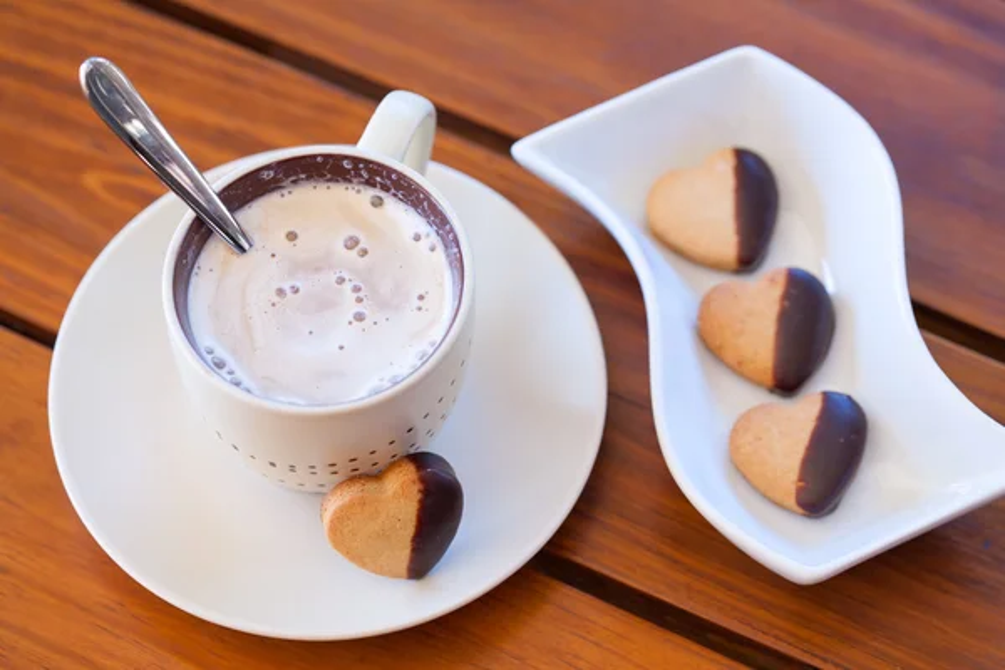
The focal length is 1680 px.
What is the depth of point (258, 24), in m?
0.557
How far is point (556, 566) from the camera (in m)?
0.467
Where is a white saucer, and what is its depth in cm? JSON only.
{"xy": [280, 530], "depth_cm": 44.9}
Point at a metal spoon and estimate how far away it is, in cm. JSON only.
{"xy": [156, 146], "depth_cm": 44.1}
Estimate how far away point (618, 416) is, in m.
0.494
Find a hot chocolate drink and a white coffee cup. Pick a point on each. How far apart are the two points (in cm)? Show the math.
Hot chocolate drink: at (322, 295), depth ≈ 44.4 cm
White coffee cup: at (347, 422), depth ≈ 41.1 cm
Gap across the image ≈ 3.3 cm
Depth gap = 44.4 − 41.1 = 3.3 cm
Total distance = √(gap across the image² + depth gap²) = √(3.3² + 3.3²) = 4.7 cm
